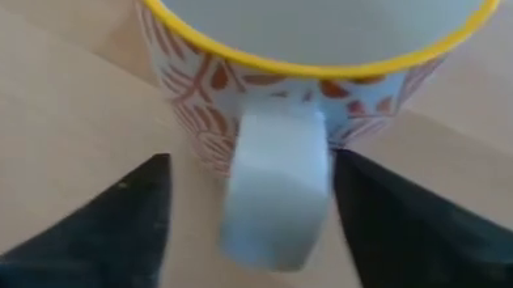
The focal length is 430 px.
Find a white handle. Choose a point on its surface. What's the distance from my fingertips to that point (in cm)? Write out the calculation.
Where the fingertips would meet: at (255, 173), depth: about 10.9 cm
White handle: at (276, 185), depth: about 8.3 cm
Forward = object depth - fingertip depth = 8.3 - 10.9 = -2.6 cm
Right of the fingertips: about 0.2 cm
Down from the fingertips: about -0.2 cm
Straight-line distance = sqrt(forward^2 + right^2 + down^2) = sqrt((-2.6)^2 + 0.2^2 + (-0.2)^2) = 2.6 cm
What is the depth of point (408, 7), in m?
0.12
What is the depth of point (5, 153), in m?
0.18
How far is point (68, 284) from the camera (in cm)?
4.6
